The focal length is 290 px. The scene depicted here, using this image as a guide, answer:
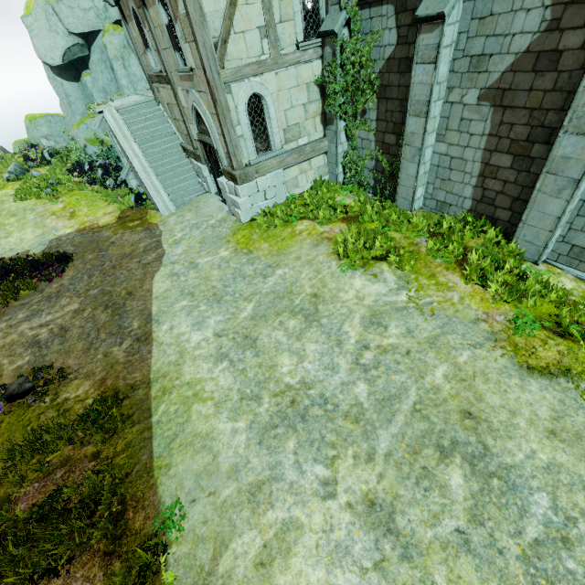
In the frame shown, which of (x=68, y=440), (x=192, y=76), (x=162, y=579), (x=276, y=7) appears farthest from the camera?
(x=192, y=76)

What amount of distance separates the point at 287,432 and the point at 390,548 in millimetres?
2198

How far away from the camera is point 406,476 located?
430 centimetres

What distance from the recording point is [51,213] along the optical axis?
14.9 metres

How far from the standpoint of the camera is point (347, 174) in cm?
1146

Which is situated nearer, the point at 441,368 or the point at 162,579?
the point at 162,579

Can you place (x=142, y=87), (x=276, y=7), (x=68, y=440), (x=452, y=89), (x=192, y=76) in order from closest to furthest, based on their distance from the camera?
(x=68, y=440) → (x=452, y=89) → (x=276, y=7) → (x=192, y=76) → (x=142, y=87)

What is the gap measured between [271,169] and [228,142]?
1.80m

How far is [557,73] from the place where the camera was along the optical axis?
580 cm

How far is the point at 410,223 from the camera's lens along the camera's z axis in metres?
8.72

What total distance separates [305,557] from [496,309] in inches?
221

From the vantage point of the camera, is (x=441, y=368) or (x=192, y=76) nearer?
(x=441, y=368)

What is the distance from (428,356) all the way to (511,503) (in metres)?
2.39

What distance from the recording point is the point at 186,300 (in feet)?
28.1

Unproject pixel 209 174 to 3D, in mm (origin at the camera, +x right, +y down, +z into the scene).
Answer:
(-3679, -5264, 13008)

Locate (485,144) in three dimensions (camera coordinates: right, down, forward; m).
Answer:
(4.85, -3.70, 7.34)

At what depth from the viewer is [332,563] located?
12.3 ft

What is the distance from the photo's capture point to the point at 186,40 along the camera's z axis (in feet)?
28.2

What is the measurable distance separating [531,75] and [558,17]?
2.88 feet

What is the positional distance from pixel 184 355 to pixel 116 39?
20.6 m

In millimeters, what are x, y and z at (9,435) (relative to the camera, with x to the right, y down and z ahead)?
(-5992, 3030, 6195)

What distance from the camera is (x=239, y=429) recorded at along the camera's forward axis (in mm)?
5512

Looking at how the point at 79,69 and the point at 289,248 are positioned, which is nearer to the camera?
the point at 289,248
